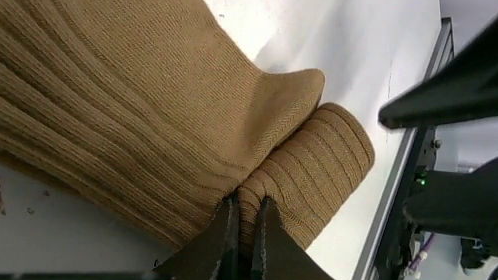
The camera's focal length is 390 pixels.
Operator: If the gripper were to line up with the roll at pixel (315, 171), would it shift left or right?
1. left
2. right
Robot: 2
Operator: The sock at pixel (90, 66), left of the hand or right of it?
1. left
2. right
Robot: 1
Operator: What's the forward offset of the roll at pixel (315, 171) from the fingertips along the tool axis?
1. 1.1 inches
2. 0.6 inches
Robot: 2
